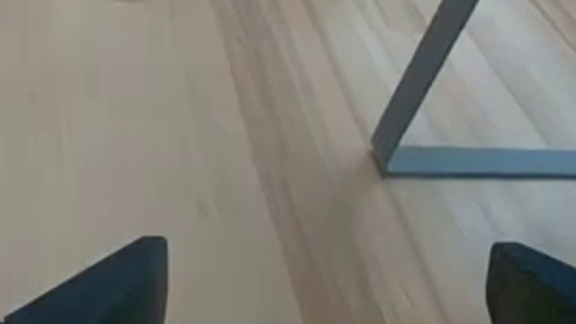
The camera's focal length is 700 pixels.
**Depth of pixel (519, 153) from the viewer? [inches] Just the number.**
12.1

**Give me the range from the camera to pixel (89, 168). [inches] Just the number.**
9.2

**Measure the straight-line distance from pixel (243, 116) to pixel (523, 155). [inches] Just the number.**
4.9

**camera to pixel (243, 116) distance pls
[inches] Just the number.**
10.8

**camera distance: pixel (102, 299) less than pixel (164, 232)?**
yes

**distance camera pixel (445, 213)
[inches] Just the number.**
10.5

